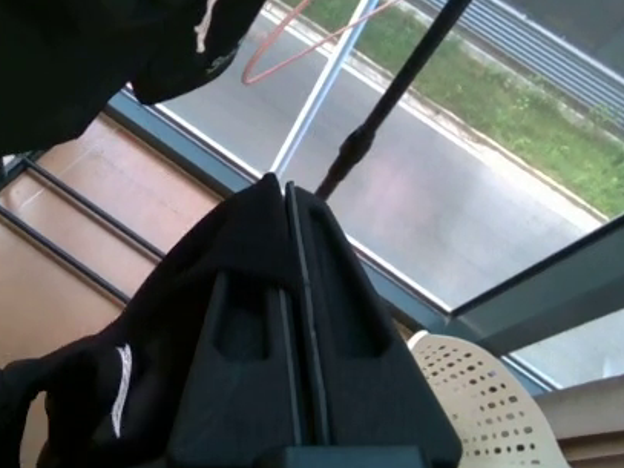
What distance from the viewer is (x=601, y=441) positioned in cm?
111.1

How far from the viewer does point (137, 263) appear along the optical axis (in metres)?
1.315

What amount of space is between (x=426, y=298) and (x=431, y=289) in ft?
0.110

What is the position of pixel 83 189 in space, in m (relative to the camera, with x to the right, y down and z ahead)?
(-0.653, -0.128, 1.352)

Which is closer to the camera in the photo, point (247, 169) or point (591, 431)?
point (591, 431)

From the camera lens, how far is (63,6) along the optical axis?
1.820ft

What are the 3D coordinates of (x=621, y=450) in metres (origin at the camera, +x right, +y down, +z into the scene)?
(0.616, 0.435, 1.092)

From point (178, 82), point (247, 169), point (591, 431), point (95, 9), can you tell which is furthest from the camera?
point (247, 169)

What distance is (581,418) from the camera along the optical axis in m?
1.132

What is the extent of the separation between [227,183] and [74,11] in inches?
38.08

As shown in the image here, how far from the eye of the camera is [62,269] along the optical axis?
4.015 ft

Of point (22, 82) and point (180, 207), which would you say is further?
point (180, 207)

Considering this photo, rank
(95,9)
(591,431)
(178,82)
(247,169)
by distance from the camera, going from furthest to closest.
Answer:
(247,169), (591,431), (178,82), (95,9)

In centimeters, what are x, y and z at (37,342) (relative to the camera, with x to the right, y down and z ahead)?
(-65.0, 26.0, 110.9)

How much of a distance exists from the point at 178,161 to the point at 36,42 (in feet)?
3.052

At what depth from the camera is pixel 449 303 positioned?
5.279 feet

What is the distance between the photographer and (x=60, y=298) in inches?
46.66

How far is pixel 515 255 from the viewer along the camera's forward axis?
4.435 ft

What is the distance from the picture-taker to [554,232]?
1250 millimetres

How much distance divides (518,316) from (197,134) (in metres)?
1.035

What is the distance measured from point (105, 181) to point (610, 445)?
1.372 m

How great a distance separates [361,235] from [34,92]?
1.072 metres
